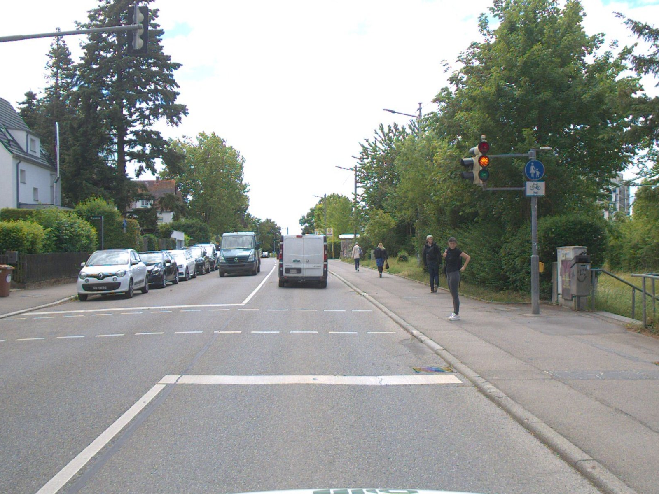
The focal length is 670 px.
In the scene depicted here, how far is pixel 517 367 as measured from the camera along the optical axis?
27.1 ft

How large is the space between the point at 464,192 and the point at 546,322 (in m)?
9.30

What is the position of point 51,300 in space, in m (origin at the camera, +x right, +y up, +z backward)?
(-8.49, -1.56, -20.33)

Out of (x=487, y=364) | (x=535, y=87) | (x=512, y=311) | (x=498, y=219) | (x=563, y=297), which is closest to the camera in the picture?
(x=487, y=364)

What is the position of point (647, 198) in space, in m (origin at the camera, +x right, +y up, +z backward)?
(6.00, 0.87, -12.51)

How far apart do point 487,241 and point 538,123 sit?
4.16m

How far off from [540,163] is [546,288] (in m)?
3.21

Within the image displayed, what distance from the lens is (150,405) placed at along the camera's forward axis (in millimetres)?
6488

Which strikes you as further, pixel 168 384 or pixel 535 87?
pixel 535 87

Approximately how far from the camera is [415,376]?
7886 mm

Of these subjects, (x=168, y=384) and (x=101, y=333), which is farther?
(x=101, y=333)

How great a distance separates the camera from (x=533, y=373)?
7875mm

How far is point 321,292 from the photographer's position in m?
22.3

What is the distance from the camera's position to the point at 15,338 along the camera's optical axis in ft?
40.6

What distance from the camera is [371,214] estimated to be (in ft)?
176

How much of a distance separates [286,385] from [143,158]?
4963 cm

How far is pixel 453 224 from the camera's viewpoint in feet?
87.8

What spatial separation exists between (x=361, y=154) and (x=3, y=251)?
4481 centimetres

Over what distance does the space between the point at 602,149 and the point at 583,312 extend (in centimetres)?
547

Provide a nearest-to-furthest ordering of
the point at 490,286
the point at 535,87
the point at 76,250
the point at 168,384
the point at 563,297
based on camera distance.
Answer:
the point at 168,384, the point at 563,297, the point at 535,87, the point at 490,286, the point at 76,250

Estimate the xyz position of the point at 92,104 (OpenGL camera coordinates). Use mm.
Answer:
(-17917, 10274, -50289)

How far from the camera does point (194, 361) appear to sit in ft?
29.2

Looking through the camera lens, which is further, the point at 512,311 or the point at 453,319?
the point at 512,311
